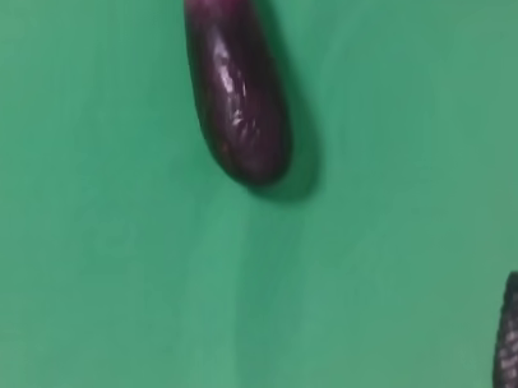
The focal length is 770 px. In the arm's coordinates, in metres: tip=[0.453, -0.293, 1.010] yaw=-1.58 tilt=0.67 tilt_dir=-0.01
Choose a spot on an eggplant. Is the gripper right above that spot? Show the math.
Eggplant: pixel (240, 102)
Where the gripper would land: (172, 338)
Gap right in the picture ≈ 0.031 m
Gap up in the picture ≈ 0.103 m
Picture right, in the arm's axes = (cos(yaw), sin(yaw)) = (cos(-1.58), sin(-1.58)) = (-0.009, -1.000)
Picture up, in the arm's axes = (-sin(yaw), cos(yaw)) = (1.000, -0.009)
Move = gap right × picture right + gap up × picture up = 0.031 × (-0.009, -1.000) + 0.103 × (1.000, -0.009) = (0.103, -0.032) m
New position = tip + move = (0.453, -0.293) + (0.103, -0.032) = (0.556, -0.325) m
Length of the move = √(0.103² + (-0.032)²) = 0.108 m
Lined up (within 0.02 m)? 0.108 ≥ 0.02, so no
